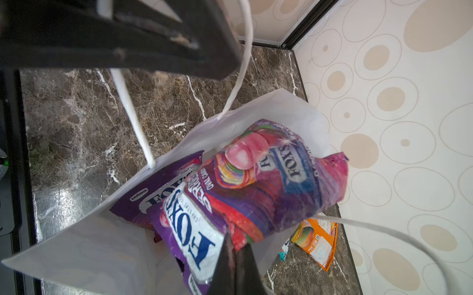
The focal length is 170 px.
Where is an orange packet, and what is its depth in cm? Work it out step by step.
Position in the image: (314, 237)
Edges: (309, 254), (330, 221)
Size in pixels = √((330 − 309)² + (254 − 221)²) = 39 px
True size ≈ 11.1 cm
Distance = focal length × true size ÷ size in pixels = 170 × 11.1 ÷ 39 = 48.4 cm
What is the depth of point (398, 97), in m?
0.420
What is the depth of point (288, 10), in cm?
52.8
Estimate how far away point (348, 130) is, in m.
0.536
